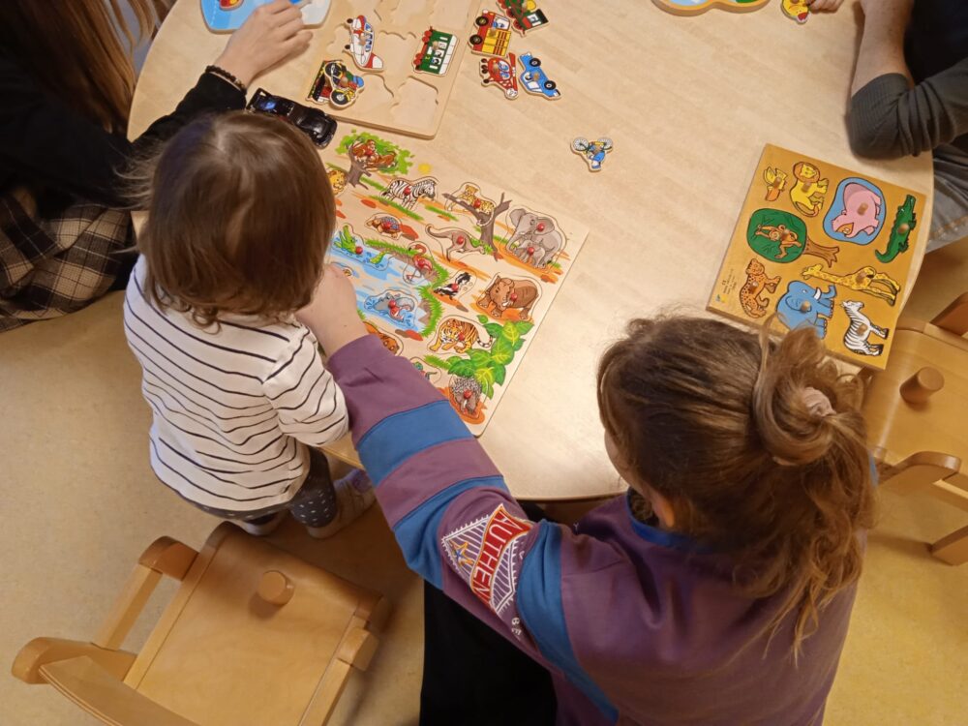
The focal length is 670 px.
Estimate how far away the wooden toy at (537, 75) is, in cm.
94.4
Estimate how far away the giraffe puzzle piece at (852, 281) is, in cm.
83.5
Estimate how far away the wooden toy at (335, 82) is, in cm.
93.8
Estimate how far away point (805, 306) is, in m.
0.819
